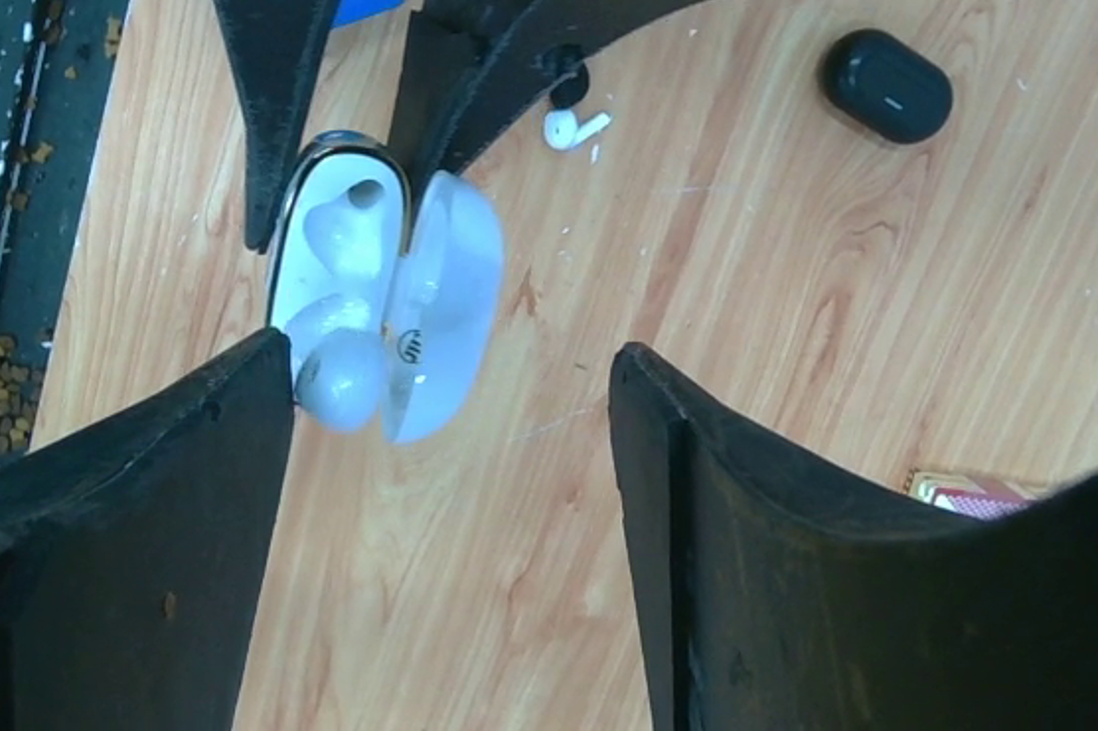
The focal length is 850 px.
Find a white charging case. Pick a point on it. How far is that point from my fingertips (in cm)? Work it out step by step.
Where the fingertips would meet: pixel (449, 355), depth ≈ 14.9 cm
White charging case: pixel (384, 281), depth ≈ 16.1 cm
Ahead = object depth - fingertip depth = 16.1 - 14.9 = 1.2 cm
Right of the fingertips ≈ -1.3 cm
Down from the fingertips ≈ -1.2 cm
Straight-line distance = sqrt(ahead^2 + right^2 + down^2) = sqrt(1.2^2 + (-1.3)^2 + (-1.2)^2) = 2.1 cm
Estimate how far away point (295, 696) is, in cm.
44.4
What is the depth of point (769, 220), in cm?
41.5
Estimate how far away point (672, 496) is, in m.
0.098
